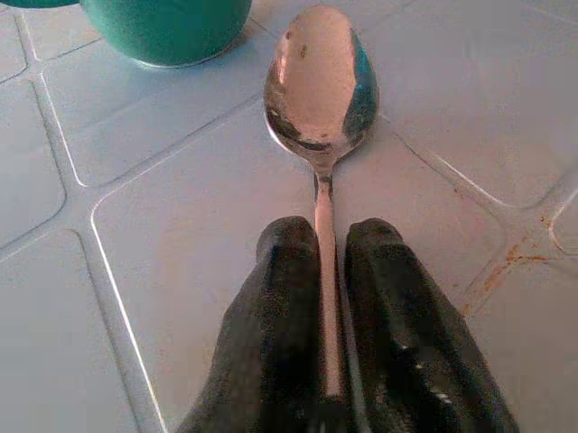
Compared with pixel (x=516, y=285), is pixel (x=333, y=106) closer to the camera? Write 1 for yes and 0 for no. 0
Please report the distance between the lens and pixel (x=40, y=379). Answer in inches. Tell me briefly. Depth: 3.6 inches.
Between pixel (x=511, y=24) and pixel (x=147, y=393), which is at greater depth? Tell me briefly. That's pixel (x=511, y=24).
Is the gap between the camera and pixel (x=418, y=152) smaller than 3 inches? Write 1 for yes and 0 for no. 0
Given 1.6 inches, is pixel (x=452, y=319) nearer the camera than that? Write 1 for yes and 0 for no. 0
